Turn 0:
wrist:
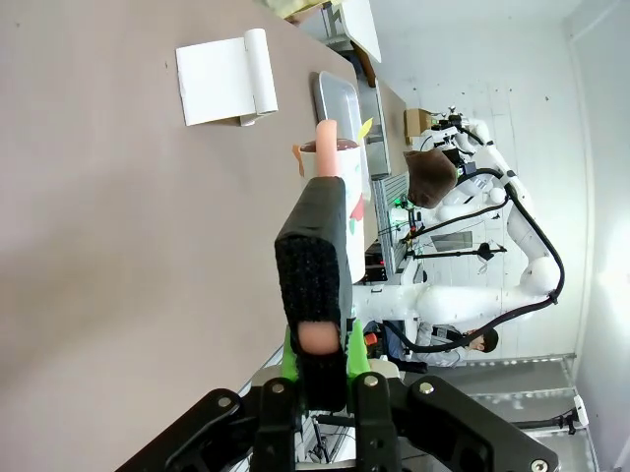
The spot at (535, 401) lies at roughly 10.6 feet from the camera.
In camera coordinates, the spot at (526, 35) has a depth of 10.2 feet.
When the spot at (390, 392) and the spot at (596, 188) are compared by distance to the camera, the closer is the spot at (390, 392).
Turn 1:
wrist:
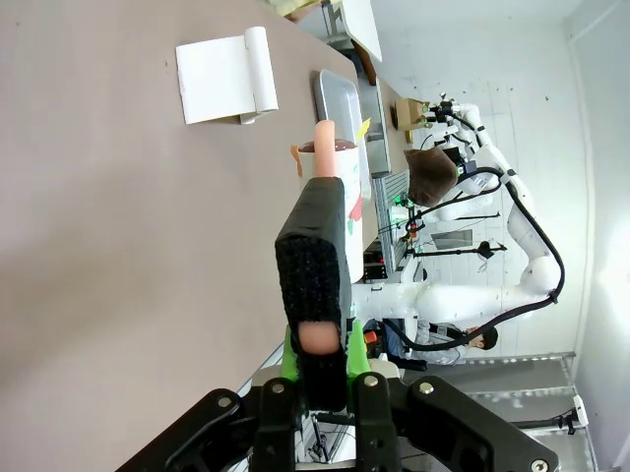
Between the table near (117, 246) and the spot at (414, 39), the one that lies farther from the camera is the spot at (414, 39).
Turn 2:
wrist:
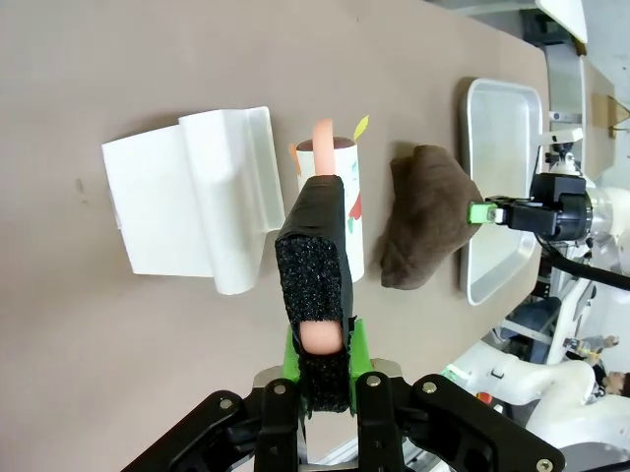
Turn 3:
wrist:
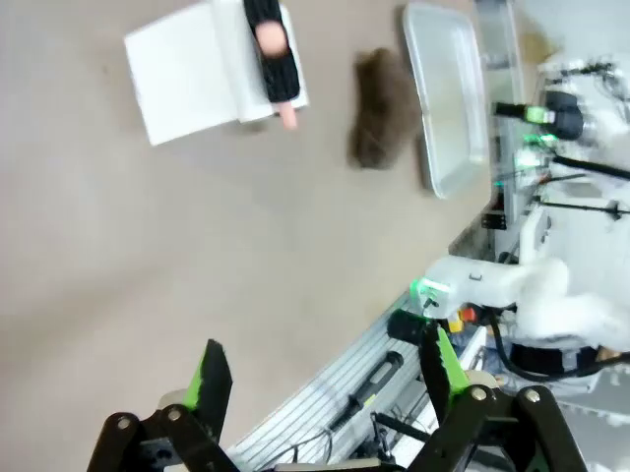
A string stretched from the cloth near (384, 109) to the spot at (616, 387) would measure 11.8 feet.
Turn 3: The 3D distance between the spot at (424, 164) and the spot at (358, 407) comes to 1.8 feet.
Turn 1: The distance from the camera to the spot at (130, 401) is 1.0 feet.
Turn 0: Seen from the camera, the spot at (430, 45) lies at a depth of 12.1 feet.
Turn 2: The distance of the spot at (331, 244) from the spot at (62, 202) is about 0.7 feet.
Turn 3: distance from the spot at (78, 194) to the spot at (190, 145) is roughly 0.4 feet
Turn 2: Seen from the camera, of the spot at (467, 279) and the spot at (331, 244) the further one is the spot at (467, 279).
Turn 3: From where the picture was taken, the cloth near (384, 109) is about 1.4 feet away.
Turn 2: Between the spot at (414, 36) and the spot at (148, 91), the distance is 1.1 feet.
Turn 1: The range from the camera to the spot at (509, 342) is 12.9 feet.
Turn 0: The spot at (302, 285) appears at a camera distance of 0.3 feet.
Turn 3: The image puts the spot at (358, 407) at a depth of 2.5 feet.
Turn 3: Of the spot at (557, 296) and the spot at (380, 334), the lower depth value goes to the spot at (557, 296).
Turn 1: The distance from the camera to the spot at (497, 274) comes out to 12.4 feet.
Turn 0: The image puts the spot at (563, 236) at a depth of 11.1 feet.
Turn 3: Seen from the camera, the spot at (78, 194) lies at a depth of 0.8 feet.
